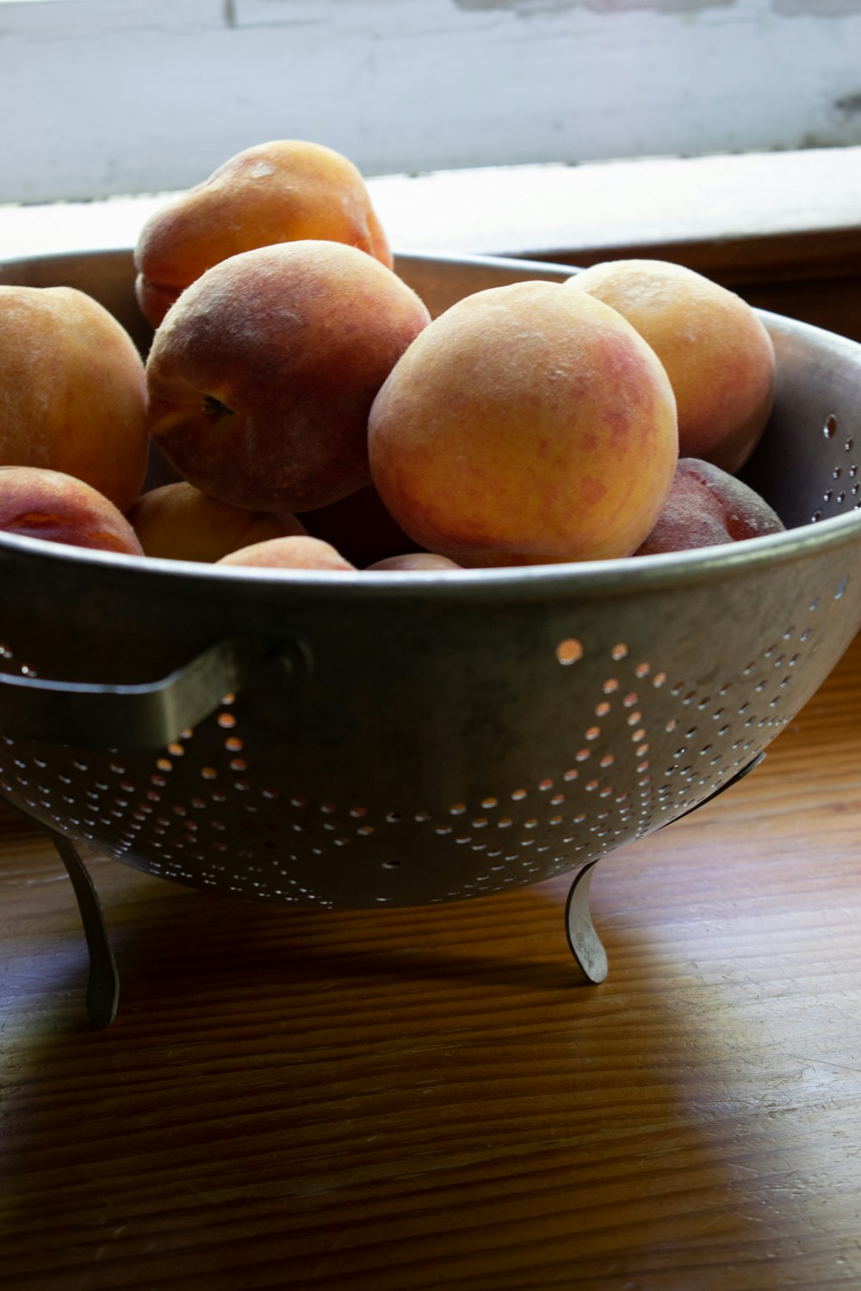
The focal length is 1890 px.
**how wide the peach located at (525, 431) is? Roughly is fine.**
To fit around the peach located at (525, 431), the fingers should spread 0.07 m.

